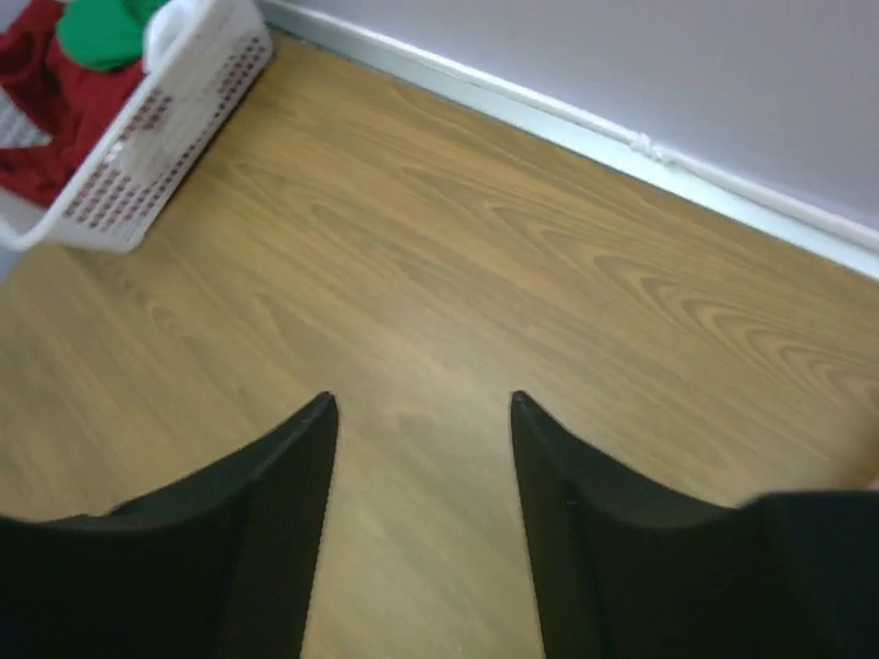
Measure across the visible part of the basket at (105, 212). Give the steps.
Physical span ≈ 29.5 cm
Edge pixels: (43, 240), (267, 31)
Span in the image = √((267 - 43)² + (240 - 31)²) = 306 px
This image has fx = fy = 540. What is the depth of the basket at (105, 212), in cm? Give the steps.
Distance from the camera = focal length × physical span / span in the image = 540 × 29.5 / 306 = 52.1 cm
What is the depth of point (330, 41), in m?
0.555
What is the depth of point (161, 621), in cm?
6.1
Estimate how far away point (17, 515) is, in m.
0.517
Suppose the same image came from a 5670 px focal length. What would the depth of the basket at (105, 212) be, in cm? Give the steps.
Distance from the camera = focal length × physical span / span in the image = 5670 × 29.5 / 306 = 546.6 cm
